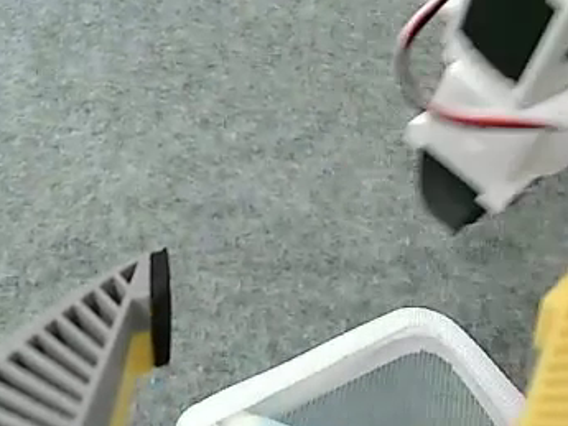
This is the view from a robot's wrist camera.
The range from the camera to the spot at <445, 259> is 36 cm.
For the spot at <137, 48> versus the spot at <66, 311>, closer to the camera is the spot at <66, 311>.
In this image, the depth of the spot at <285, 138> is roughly 40 cm.
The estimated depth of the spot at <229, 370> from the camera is 32 cm.
